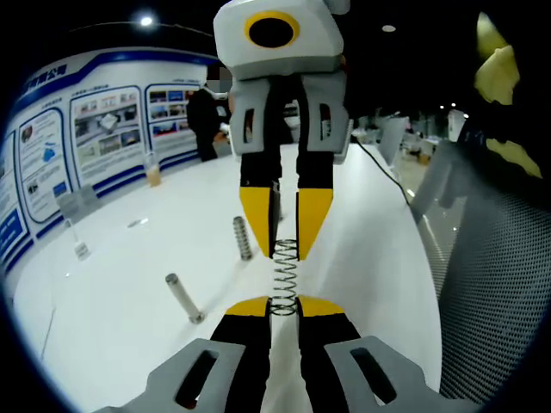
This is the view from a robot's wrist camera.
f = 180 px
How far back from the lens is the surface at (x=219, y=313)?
It's roughly 15.2 centimeters from the lens.
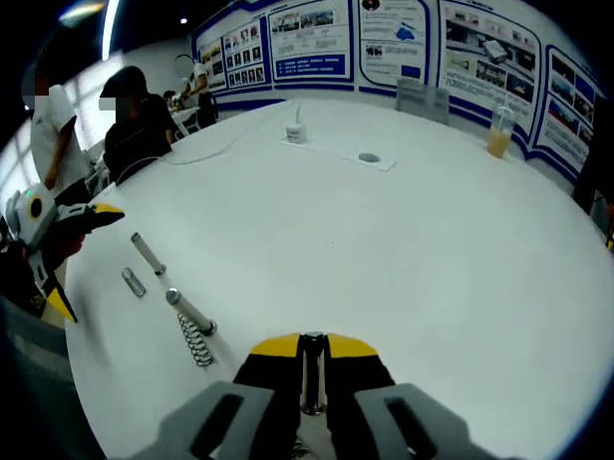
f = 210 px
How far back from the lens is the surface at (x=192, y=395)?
It's roughly 10.7 centimeters from the lens.
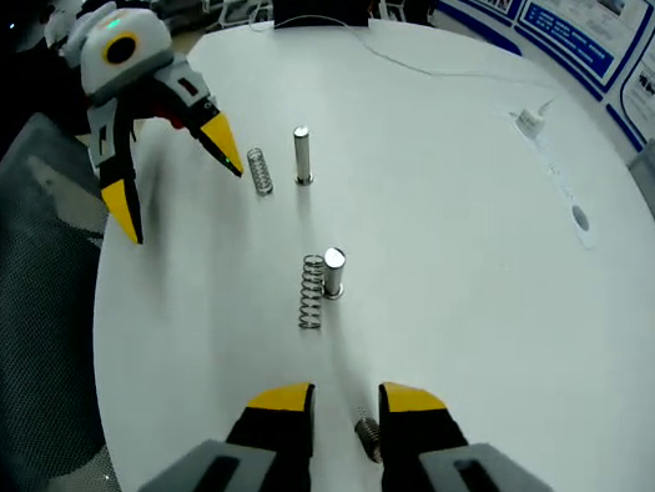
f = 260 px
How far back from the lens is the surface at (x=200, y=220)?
It's roughly 21.7 centimeters from the lens.
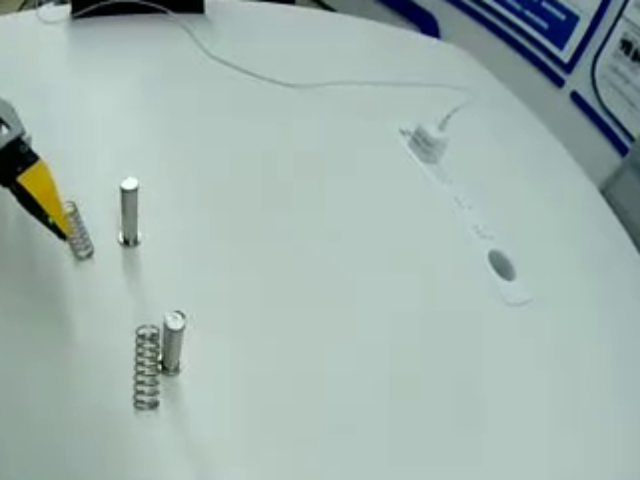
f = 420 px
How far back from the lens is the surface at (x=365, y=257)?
It's roughly 36.1 centimeters from the lens.
